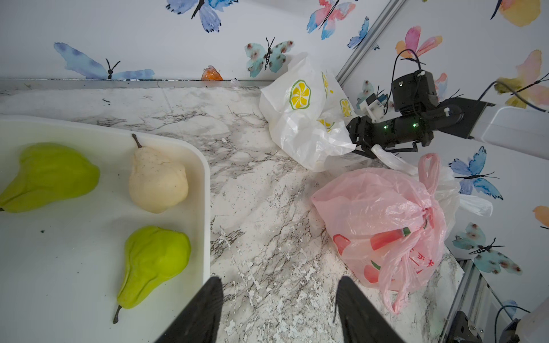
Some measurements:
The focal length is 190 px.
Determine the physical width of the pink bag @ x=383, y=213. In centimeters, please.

Approximately 19.0cm.

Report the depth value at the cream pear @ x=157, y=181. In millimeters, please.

252mm or so.

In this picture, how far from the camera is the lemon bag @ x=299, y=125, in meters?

Somewhere near 0.428m.

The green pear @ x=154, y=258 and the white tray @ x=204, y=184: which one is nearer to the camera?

The green pear, I think.

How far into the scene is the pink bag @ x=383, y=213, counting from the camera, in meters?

It's roughly 0.315m from the lens.

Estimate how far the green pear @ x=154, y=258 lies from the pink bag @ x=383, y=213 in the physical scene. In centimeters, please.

It's about 32.8cm.

